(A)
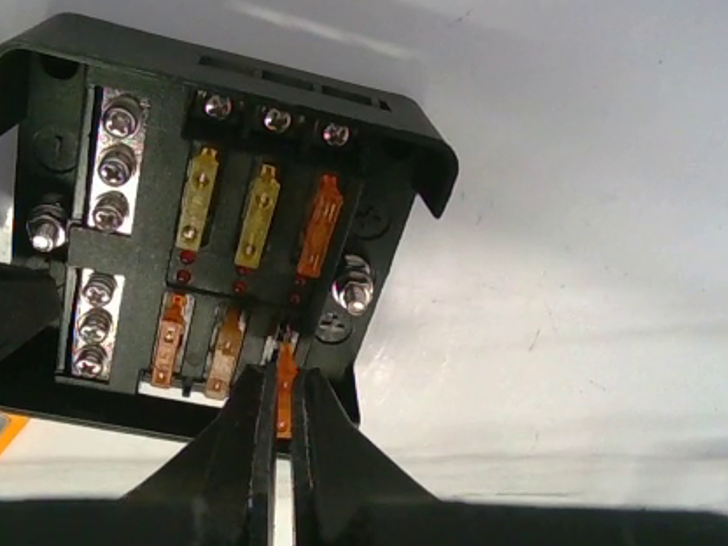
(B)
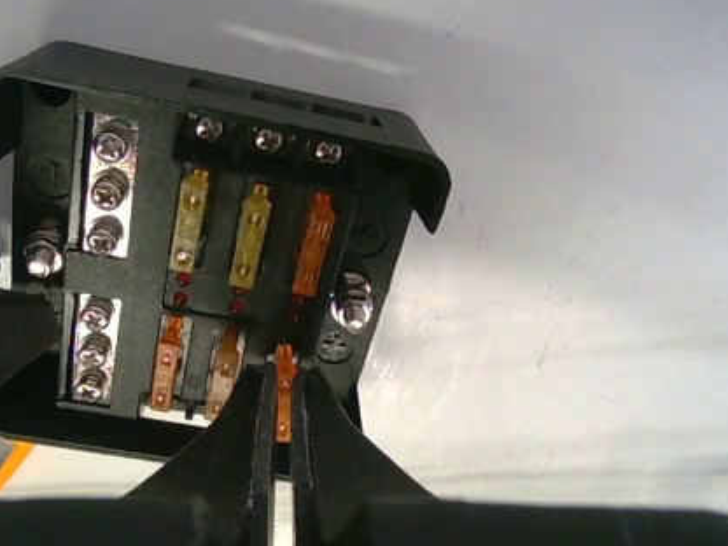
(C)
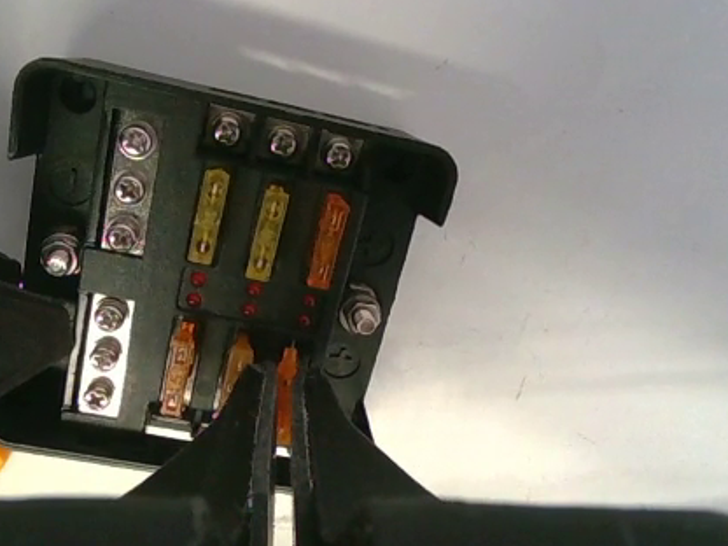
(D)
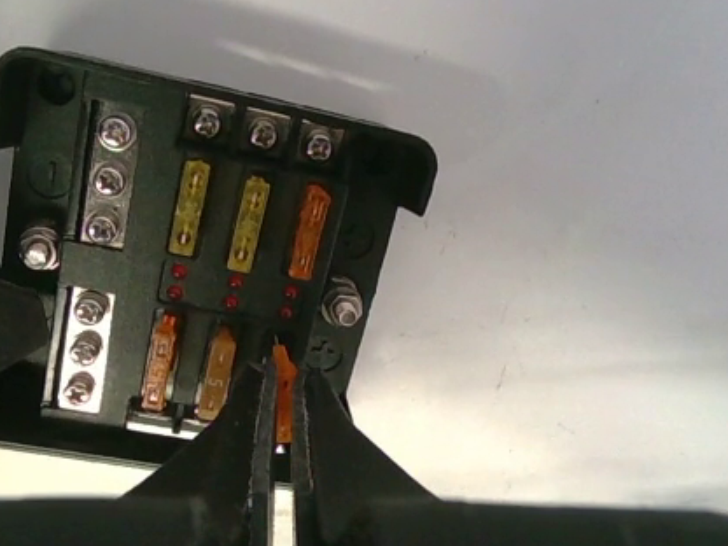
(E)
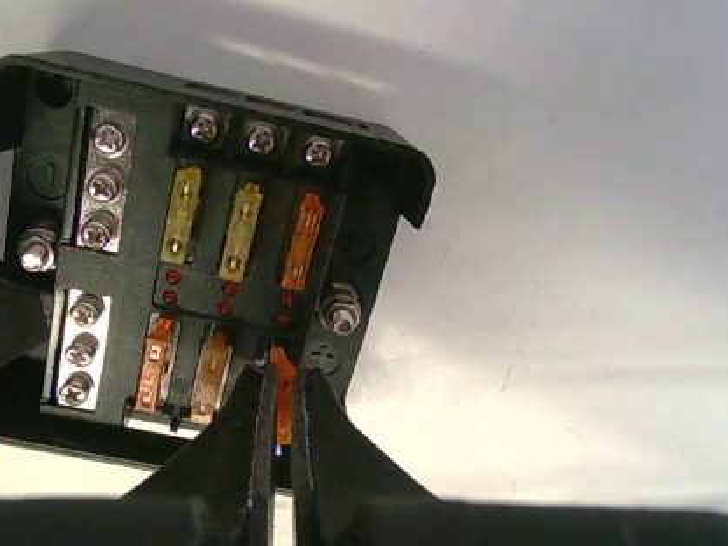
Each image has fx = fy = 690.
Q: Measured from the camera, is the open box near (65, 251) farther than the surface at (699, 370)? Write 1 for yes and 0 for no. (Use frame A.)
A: 0
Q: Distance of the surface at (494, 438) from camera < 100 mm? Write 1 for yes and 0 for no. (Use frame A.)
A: 0
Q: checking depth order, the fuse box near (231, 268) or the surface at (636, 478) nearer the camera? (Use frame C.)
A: That's the fuse box near (231, 268).
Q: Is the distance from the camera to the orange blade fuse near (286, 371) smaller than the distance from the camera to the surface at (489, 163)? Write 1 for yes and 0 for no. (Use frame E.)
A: 1
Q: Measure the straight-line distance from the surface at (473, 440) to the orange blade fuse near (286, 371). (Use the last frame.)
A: Straight line: 82 mm.
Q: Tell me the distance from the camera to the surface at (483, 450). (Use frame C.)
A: The camera is 204 mm from the surface at (483, 450).
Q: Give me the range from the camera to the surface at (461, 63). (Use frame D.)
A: About 169 mm from the camera.
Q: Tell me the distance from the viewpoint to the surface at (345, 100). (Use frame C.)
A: I'd estimate 165 mm.
